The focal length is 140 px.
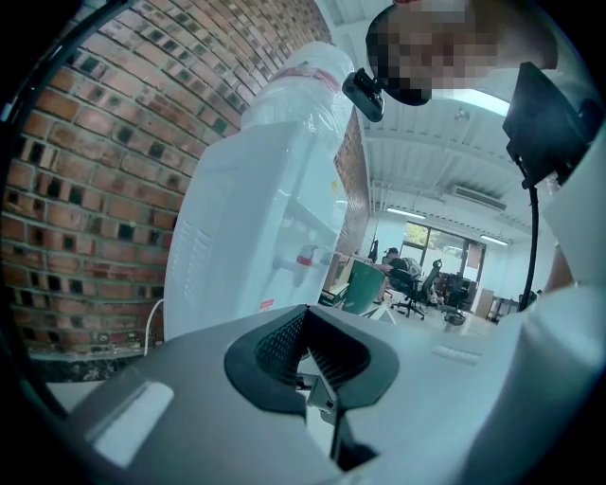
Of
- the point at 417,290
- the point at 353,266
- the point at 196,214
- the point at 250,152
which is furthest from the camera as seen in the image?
the point at 417,290

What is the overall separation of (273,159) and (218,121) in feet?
1.479

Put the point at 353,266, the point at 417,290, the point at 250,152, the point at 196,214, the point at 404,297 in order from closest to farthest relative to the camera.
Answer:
the point at 250,152
the point at 196,214
the point at 353,266
the point at 417,290
the point at 404,297

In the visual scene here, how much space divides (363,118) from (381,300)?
3294 mm

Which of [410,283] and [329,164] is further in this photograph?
[410,283]

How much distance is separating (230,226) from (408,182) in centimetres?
405.2

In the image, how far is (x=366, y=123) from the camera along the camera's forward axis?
188.7cm

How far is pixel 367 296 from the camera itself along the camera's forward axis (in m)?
1.378

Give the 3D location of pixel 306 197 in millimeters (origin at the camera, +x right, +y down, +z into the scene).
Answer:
(1, -55, 181)

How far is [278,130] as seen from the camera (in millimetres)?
146

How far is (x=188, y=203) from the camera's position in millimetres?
225

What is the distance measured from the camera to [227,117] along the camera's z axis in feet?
1.218

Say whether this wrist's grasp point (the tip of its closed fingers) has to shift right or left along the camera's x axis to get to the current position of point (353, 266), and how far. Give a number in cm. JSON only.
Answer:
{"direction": "right", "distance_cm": 44.4}

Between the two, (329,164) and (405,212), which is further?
(405,212)

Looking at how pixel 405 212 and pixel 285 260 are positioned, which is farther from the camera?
pixel 405 212

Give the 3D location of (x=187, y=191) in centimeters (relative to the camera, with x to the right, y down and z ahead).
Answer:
(-24.8, -10.0, 24.1)

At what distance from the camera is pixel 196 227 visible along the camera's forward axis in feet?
0.638

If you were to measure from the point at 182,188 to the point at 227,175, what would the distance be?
0.314m

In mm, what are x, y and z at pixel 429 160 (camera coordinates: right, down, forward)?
(2359, -1508, 2008)

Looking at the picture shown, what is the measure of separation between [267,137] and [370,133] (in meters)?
2.732

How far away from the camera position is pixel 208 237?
0.173 m

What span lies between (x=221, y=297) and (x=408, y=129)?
9.612 ft

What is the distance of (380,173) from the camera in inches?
122.22

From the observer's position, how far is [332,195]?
0.258 metres

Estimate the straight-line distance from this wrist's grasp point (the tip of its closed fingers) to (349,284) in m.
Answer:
1.392

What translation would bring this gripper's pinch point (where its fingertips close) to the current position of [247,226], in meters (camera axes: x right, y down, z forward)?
(-0.068, -0.067, 0.032)

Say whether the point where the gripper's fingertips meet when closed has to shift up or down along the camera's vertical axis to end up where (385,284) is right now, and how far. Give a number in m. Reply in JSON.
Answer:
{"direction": "down", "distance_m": 0.775}
